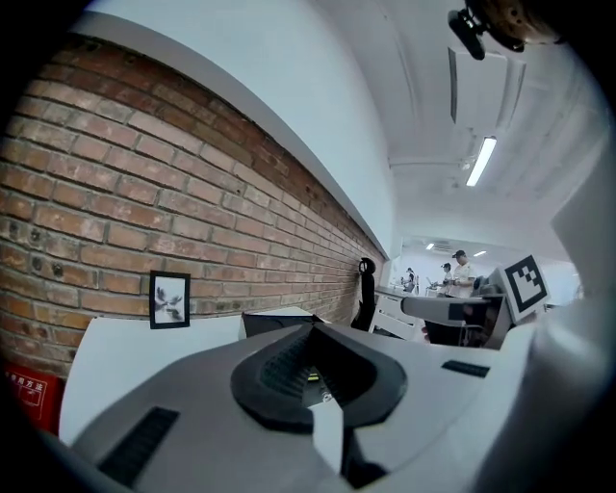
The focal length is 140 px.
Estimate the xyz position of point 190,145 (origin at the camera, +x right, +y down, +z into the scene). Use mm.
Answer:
(-341, -293, 293)

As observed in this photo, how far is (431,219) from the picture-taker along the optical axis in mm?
2722

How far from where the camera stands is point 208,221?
38.2 centimetres

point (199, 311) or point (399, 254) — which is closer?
point (199, 311)

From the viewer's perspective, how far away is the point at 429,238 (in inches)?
109.97

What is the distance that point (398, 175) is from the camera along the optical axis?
2551 mm

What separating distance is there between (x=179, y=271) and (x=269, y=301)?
0.38 metres

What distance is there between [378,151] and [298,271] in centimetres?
164.4

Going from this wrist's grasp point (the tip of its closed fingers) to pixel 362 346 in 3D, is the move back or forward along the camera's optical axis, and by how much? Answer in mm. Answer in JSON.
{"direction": "back", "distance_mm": 38}

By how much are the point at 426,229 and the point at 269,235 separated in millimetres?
3592

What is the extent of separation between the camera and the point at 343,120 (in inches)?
26.93

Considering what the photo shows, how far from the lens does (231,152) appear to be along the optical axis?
39.9 cm

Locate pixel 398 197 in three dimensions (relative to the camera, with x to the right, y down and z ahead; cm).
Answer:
(220.8, -124.2, 315.2)

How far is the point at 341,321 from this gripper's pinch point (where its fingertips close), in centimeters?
146.9

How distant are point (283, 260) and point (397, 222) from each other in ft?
11.12

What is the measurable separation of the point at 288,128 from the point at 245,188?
0.831ft

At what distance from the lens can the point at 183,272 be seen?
0.34 metres

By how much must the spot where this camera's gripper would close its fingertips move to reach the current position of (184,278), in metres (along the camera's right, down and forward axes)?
(-0.355, 0.032, 0.215)

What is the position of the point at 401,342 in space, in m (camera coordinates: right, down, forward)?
(0.055, 0.057, 0.069)

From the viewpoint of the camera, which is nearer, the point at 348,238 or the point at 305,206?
the point at 305,206

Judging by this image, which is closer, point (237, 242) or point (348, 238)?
point (237, 242)

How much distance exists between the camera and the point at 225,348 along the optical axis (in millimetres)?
67

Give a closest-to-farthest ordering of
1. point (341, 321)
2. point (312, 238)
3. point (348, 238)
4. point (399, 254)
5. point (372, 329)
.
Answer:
1. point (312, 238)
2. point (372, 329)
3. point (348, 238)
4. point (341, 321)
5. point (399, 254)

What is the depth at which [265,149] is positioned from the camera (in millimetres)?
497

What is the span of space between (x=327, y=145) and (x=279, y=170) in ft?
0.84

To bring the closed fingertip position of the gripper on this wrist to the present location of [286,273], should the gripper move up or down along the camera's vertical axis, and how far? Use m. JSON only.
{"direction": "down", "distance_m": 0.070}

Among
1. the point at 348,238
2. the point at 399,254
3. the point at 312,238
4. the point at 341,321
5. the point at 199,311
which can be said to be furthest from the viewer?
the point at 399,254
